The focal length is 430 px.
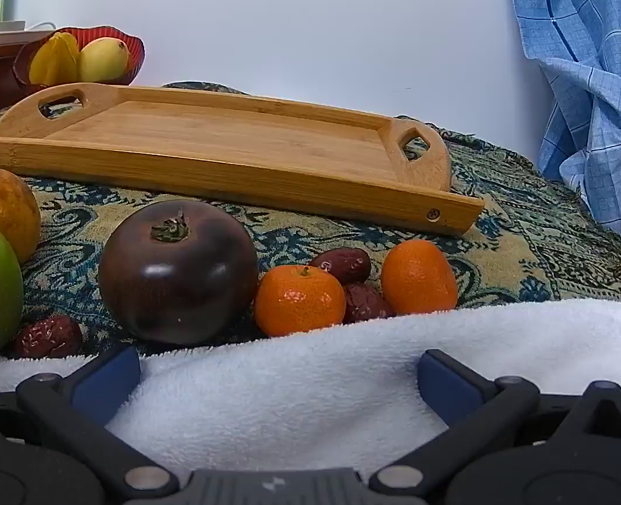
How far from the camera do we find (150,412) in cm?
11.7

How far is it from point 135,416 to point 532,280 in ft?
0.746

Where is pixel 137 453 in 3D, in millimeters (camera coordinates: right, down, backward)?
(-27, 32, -60)

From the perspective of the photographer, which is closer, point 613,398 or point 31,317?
point 613,398

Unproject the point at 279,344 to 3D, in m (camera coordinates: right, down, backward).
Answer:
(-0.011, 0.032, -0.151)

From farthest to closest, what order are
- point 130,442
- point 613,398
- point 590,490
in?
point 130,442, point 613,398, point 590,490

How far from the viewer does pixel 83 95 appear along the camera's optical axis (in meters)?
0.398

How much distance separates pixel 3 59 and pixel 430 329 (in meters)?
0.759

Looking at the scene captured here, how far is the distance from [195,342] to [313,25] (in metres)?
0.732

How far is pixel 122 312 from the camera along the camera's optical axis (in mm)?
149

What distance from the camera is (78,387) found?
85mm

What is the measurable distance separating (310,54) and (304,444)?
2.503 ft

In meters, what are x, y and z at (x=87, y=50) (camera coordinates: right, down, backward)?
(-0.324, -0.300, -0.527)

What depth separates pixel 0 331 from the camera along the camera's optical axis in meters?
0.131

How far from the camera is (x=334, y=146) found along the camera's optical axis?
389 millimetres

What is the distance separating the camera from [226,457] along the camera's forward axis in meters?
0.114

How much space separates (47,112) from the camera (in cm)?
40.0

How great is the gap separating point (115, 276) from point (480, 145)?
1.970 ft

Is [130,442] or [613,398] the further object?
[130,442]

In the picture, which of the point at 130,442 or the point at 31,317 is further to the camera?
the point at 31,317

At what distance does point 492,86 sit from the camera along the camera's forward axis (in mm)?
752

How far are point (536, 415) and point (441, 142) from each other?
0.281 meters

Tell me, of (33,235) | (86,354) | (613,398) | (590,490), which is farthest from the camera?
(33,235)
